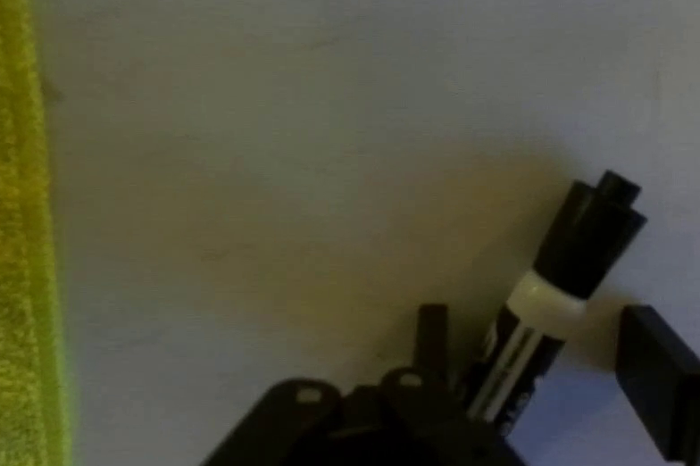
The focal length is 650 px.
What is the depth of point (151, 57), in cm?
14.7
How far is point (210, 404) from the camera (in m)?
0.178
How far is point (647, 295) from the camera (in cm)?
17.0
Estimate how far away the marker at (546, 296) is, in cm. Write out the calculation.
Physical span ≈ 1.7 cm
Opposite edges: (519, 281), (582, 317)
Apparent span = √((582 − 519)² + (317 − 281)²) = 73 px
Distance = focal length × physical span ÷ apparent span = 650 × 1.7 ÷ 73 = 15.1 cm
